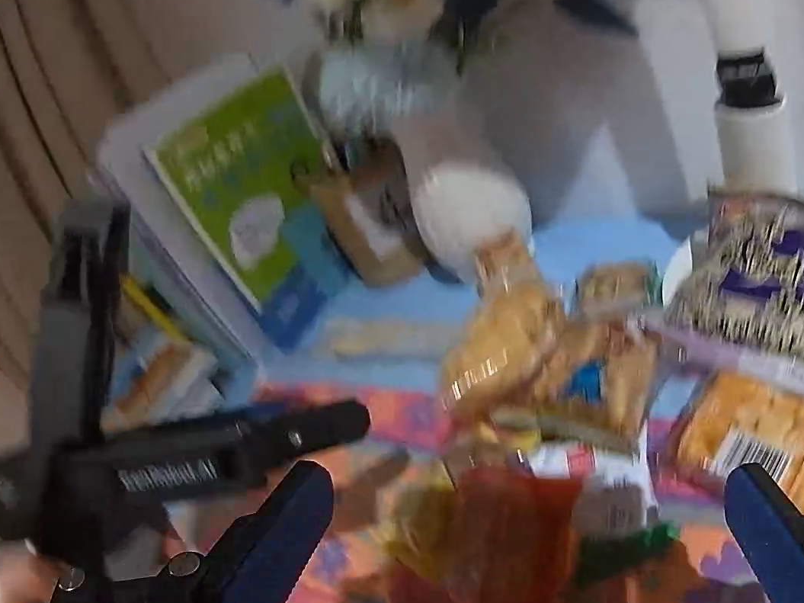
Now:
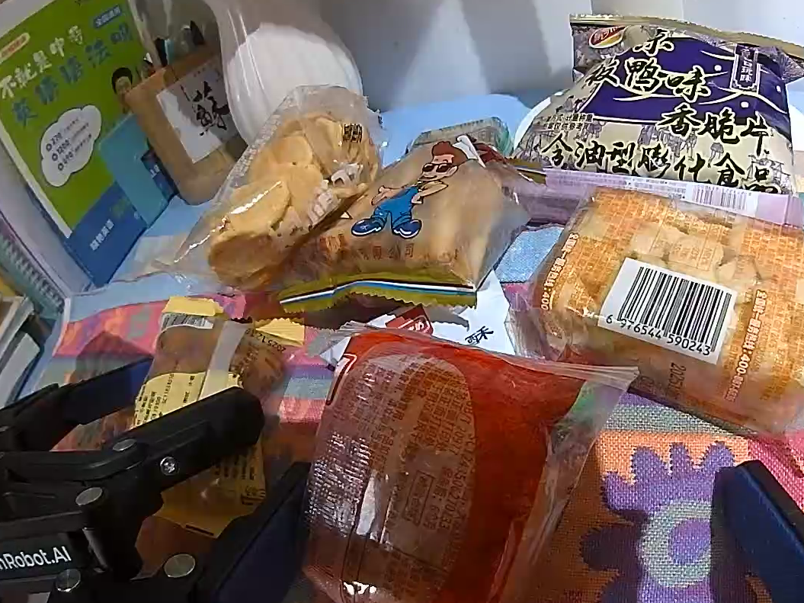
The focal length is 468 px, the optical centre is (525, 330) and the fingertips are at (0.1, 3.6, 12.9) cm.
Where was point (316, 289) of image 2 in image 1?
[525, 423]
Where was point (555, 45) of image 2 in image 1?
[692, 176]
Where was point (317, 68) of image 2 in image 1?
[494, 201]
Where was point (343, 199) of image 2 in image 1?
[543, 357]
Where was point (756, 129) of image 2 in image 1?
out of view
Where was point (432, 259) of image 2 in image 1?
[612, 421]
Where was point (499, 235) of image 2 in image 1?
[652, 389]
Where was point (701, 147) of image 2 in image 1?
[796, 326]
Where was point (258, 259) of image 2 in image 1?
[484, 401]
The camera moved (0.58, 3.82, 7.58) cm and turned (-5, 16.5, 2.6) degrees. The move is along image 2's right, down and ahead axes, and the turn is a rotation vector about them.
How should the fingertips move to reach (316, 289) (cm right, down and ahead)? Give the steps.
Match in image 1: (525, 423)
Lens distortion: small
With the camera's turn undone = (525, 423) rotated by (5, -16.5, -2.6) degrees = (391, 387)
Parallax in y = 387 − 289 = 98 px
Pixels from centre = 387 − 330 = 57 px
Depth = (focal length × move down − pixels from centre × move ahead) / parallax = (468 × 3.82 − 57 × 7.58) / 98 = (1787.76 − 432.06) / 98 = 1355.7 / 98 = 13.8 cm
Right of the camera ≈ -6.7 cm
Down from the camera ≈ -1.3 cm
From the fingertips = (right, down, depth) − fingertips = (-6.7, -1.3, 13.8) − (0.1, 3.6, 12.9) = (-6.8, -4.9, 0.9) cm
Between the fingers? no
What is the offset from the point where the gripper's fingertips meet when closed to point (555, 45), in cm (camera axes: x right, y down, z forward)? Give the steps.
Match in image 1: (692, 176)
Lens distortion: too large to triangulate
Depth ≈ 26.9 cm
Right of the camera ≈ 2.0 cm
Down from the camera ≈ -19.0 cm
From the fingertips = (right, down, depth) − fingertips = (2.0, -19.0, 26.9) − (0.1, 3.6, 12.9) = (1.9, -22.6, 14.0) cm
Between the fingers? no
